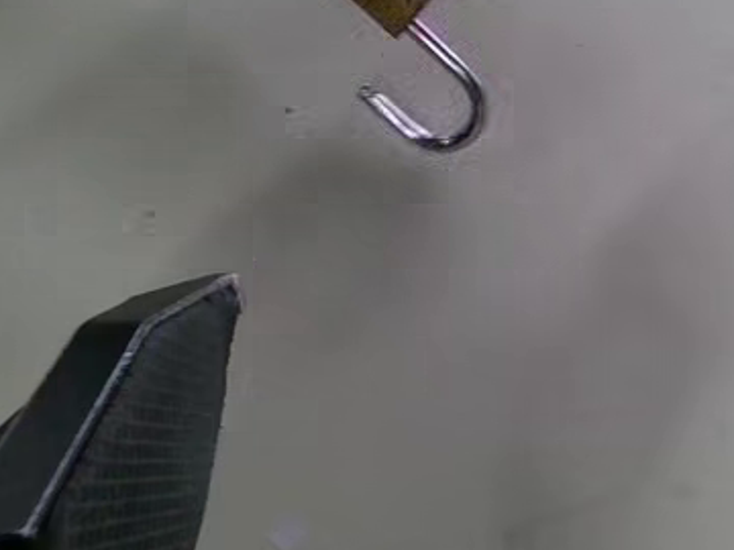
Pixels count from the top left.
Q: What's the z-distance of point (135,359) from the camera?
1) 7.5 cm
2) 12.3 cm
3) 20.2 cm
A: 1
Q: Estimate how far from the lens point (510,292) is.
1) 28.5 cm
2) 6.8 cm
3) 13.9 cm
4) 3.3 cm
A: 3
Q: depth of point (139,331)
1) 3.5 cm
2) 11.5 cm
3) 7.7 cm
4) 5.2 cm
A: 3
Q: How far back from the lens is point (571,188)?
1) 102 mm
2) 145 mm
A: 2
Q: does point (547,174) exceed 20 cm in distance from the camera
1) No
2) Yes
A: 1
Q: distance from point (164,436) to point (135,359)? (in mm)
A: 9 mm
